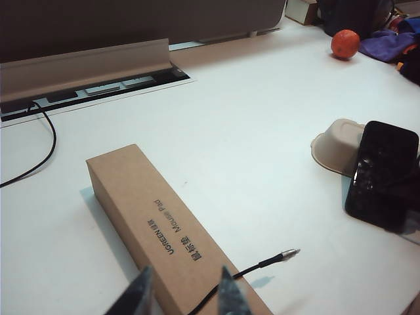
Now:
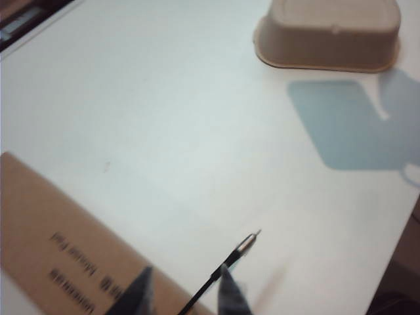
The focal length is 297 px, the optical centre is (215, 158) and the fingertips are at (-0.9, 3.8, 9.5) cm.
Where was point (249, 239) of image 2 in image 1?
[291, 251]
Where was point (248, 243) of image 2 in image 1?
[290, 253]
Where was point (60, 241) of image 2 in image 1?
[159, 205]
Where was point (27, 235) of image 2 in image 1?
[138, 194]
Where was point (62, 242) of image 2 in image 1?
[161, 206]
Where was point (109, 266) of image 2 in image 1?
[189, 232]
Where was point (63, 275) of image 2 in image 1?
[157, 226]
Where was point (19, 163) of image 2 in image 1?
[142, 153]
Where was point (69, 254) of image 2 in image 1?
[164, 215]
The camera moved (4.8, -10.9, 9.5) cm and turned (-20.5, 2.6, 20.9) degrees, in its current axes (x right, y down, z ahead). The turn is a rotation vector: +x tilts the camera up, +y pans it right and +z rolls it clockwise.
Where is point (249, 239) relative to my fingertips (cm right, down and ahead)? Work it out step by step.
Same point in image 1: (291, 251)
Lens distortion: small
With the camera's turn undone = (291, 251) rotated by (20.5, -2.6, -20.9) degrees = (283, 115)
Shift in y = 115 - 239 = -124 px
Pixels from centre = 115 - 158 = -43 px
Depth = (focal length · move down - pixels from centre · move ahead) / shift = (297 · (-10.9) - (-43) · 9.5) / (-124) = (-3237.3 - (-408.5)) / (-124) = -2828.8 / (-124) = 22.8 cm
Right of the camera = (x - centre x) · depth / focal length = (249 - 215) · 22.8 / 297 = 2.6 cm
Down from the camera = (y - centre y) · depth / focal length = (239 - 158) · 22.8 / 297 = 6.2 cm
Offset = (right, down, depth) - fingertips = (2.6, 6.2, 22.8) - (-0.9, 3.8, 9.5) = (3.5, 2.4, 13.3) cm
Between the fingers? no
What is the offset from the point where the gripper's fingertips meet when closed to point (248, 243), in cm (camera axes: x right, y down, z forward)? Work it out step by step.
Same point in image 1: (290, 253)
Lens distortion: small
With the camera's turn undone = (290, 253) rotated by (20.5, -2.6, -20.9) degrees = (283, 117)
Shift in y = 117 - 243 = -126 px
Pixels from centre = 117 - 158 = -41 px
Depth = (focal length · move down - pixels from centre · move ahead) / shift = (297 · (-10.9) - (-41) · 9.5) / (-126) = (-3237.3 - (-389.5)) / (-126) = -2847.8 / (-126) = 22.6 cm
Right of the camera = (x - centre x) · depth / focal length = (248 - 215) · 22.6 / 297 = 2.5 cm
Down from the camera = (y - centre y) · depth / focal length = (243 - 158) · 22.6 / 297 = 6.5 cm
Offset = (right, down, depth) - fingertips = (2.5, 6.5, 22.6) - (-0.9, 3.8, 9.5) = (3.4, 2.7, 13.1) cm
Between the fingers? no
